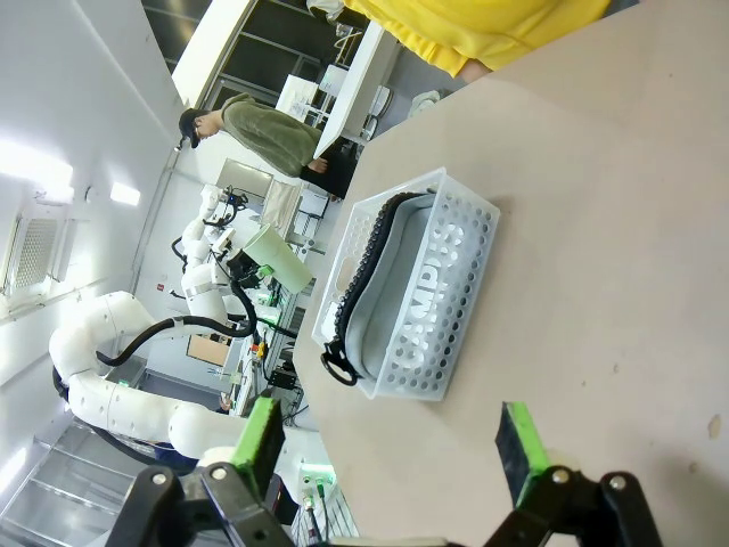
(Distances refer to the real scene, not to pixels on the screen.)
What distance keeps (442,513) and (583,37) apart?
0.463 meters

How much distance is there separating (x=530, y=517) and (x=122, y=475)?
13.973 feet

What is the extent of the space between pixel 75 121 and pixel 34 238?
85.6 centimetres

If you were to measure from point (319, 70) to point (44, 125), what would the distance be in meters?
4.053

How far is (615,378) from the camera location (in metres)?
0.208

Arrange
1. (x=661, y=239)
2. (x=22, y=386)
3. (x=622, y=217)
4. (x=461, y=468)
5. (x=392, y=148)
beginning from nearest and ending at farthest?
(x=661, y=239), (x=622, y=217), (x=461, y=468), (x=392, y=148), (x=22, y=386)

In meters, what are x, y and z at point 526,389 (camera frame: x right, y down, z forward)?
(0.117, 0.078, 0.277)

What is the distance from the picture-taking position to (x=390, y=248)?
39.5 centimetres

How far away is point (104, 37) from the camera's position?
200.9cm

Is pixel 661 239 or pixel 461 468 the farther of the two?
pixel 461 468

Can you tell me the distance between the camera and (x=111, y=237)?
3738 millimetres

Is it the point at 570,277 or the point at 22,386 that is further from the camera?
the point at 22,386

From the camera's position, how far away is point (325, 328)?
565 mm

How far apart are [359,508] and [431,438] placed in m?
0.162

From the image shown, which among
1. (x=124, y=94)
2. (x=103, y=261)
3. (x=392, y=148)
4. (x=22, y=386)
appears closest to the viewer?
(x=392, y=148)

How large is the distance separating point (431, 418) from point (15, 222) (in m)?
2.679

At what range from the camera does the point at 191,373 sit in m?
4.390

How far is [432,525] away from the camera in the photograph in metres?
0.314

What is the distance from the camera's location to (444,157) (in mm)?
542

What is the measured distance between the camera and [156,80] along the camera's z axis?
10.898 ft

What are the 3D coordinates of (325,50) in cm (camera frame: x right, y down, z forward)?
(-55.4, -318.2, 504.3)

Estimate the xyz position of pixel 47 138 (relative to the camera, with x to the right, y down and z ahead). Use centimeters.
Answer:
(-201.4, -90.8, 193.5)

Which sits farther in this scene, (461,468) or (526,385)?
(461,468)
